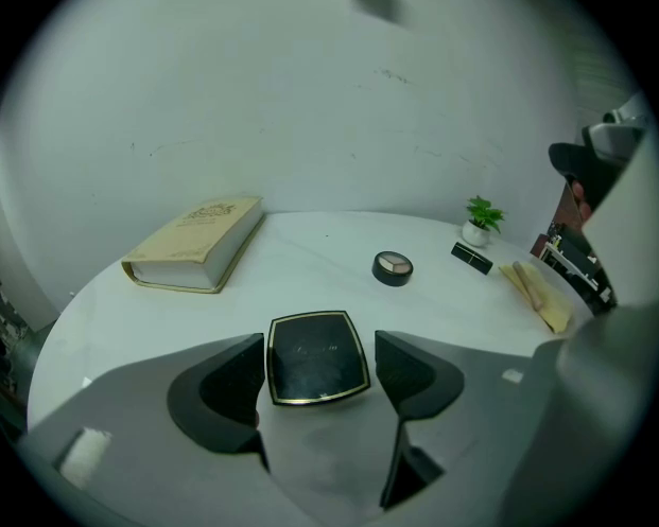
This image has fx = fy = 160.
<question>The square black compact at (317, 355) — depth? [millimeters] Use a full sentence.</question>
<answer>The square black compact at (317, 355) has a depth from the camera of 101 mm.</answer>
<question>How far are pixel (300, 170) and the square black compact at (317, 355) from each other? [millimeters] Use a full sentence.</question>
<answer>The segment joining pixel (300, 170) and the square black compact at (317, 355) has a length of 332 mm.</answer>
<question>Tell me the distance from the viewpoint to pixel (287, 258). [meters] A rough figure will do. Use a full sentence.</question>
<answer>The estimated depth of pixel (287, 258) from the camera is 0.22 m.</answer>
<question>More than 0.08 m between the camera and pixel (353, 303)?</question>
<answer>Yes.</answer>
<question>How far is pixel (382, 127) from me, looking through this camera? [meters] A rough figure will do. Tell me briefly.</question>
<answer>Along the camera's viewing axis, pixel (382, 127) is 0.27 m out.</answer>
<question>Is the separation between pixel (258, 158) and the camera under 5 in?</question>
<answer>No.</answer>
